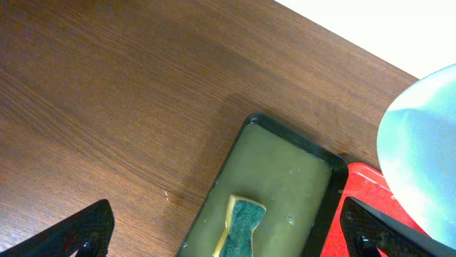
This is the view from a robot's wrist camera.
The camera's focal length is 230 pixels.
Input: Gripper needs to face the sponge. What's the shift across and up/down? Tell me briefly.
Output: 1.0 in right and 7.4 in down should do it.
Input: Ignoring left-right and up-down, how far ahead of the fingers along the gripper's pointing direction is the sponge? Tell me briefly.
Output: 7.2 in from the fingertips.
